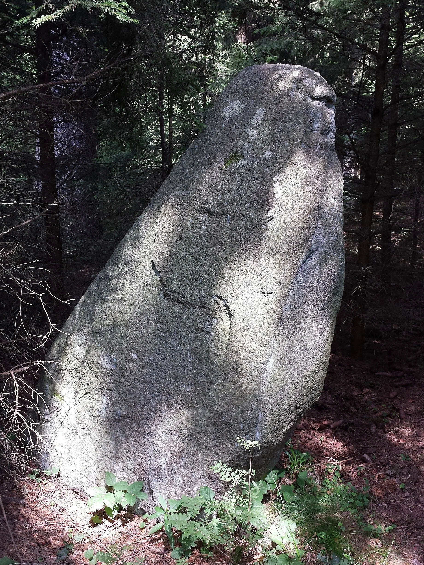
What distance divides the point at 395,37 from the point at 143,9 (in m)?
3.03

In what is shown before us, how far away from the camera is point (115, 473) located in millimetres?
3291

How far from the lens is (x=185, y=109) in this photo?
3978mm

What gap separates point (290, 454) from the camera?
3.84 meters

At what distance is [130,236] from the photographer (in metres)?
3.64

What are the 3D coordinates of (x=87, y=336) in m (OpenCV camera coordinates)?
(-0.99, 0.43, 3.51)

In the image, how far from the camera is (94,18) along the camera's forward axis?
456 cm

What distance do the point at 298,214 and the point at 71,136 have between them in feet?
11.1

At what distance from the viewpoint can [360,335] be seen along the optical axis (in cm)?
565

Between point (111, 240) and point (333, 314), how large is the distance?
132 inches

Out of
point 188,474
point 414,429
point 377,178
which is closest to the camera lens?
point 188,474

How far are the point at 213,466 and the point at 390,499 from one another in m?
1.63

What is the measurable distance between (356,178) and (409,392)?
264 cm

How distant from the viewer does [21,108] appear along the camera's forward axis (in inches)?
158

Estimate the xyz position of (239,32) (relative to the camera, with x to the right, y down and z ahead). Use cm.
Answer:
(44, -405, 732)

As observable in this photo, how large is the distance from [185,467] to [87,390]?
971mm

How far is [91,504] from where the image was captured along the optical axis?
3.11 meters

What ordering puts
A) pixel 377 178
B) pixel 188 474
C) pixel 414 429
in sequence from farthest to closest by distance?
pixel 377 178 → pixel 414 429 → pixel 188 474

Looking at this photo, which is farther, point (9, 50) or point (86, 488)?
point (9, 50)

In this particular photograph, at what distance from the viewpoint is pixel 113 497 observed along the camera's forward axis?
10.4 feet

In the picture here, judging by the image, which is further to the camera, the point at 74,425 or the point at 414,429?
the point at 414,429

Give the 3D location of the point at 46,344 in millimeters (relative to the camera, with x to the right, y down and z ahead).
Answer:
(-1645, 620, 4415)

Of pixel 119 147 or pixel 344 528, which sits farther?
pixel 119 147
